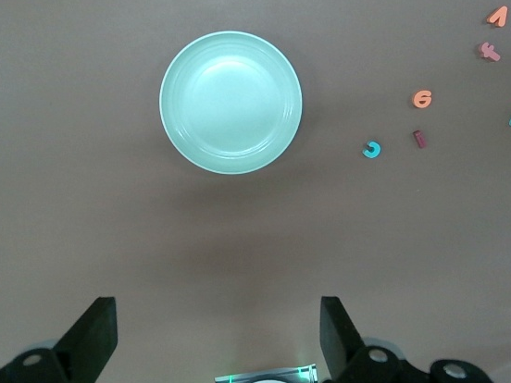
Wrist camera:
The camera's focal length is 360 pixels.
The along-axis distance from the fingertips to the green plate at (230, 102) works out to 36.4 cm.
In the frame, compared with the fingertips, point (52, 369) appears lower.
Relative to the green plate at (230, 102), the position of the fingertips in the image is lower.
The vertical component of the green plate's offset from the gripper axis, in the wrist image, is 12.9 cm up.
